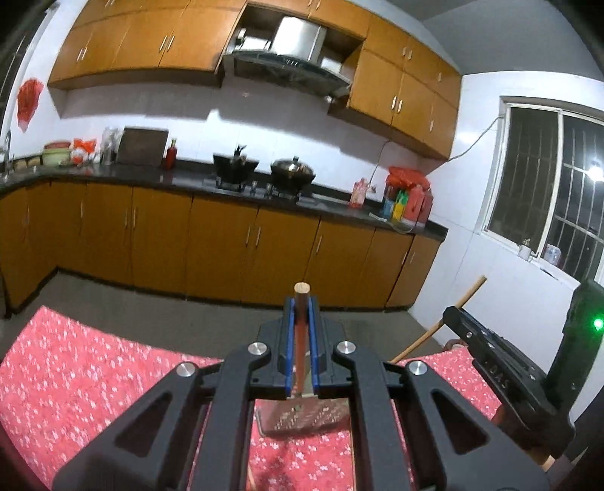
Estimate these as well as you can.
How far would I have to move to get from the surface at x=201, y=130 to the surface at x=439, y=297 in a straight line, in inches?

A string stretched from the surface at x=201, y=130 to the surface at x=439, y=297 would measure 92.7 inches.

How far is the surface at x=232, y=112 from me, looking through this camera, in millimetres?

In this image, the depth of the surface at x=232, y=112 is roughly 1498 millimetres.

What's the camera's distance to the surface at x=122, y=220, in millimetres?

In this image, the depth of the surface at x=122, y=220 is roughly 1065 millimetres.

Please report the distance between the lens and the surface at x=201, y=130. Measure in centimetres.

The camera is separated from the surface at x=201, y=130 by 148.5 centimetres.

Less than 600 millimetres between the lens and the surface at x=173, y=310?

No

